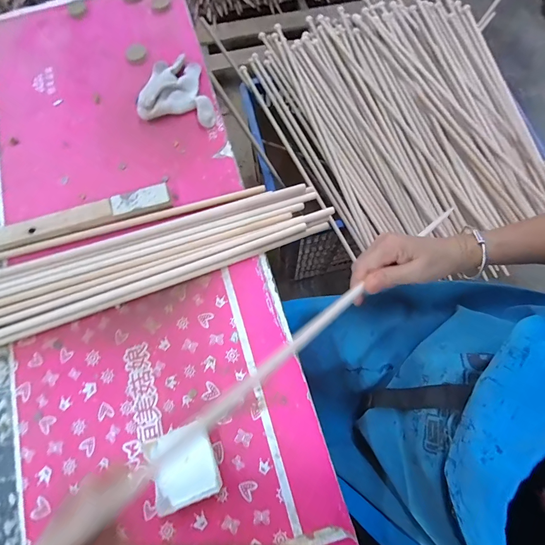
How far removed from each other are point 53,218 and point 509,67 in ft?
5.697

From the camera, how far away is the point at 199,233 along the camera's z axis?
17.22 inches

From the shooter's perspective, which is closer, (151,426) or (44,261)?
(151,426)

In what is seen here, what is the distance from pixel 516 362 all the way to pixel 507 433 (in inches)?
2.31

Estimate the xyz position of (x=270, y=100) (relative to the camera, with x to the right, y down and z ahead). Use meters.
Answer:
(-0.005, -0.432, 0.797)

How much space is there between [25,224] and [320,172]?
1.854 ft

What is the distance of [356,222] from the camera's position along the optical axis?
699 millimetres

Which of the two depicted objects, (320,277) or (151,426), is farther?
(320,277)

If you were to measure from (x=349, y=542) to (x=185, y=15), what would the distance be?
80.3 cm

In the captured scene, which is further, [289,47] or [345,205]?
[289,47]

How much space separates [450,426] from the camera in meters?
0.337

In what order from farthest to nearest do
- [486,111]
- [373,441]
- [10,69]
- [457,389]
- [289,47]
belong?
[289,47], [486,111], [10,69], [373,441], [457,389]

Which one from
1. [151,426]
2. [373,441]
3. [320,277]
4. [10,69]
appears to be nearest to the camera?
[151,426]

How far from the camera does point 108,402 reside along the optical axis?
39.0 cm

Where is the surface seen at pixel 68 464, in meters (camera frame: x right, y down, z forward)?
(-0.238, 0.224, 0.371)

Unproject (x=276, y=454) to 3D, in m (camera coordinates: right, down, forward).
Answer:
(0.005, 0.210, 0.366)

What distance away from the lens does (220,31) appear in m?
1.287

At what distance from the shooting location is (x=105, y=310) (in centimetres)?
41.7

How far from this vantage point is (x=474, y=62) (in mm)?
773

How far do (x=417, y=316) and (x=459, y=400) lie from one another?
0.483 ft

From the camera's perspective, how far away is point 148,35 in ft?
1.785

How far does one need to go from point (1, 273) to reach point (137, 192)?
21.1 cm

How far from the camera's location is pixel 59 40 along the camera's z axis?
54.7cm
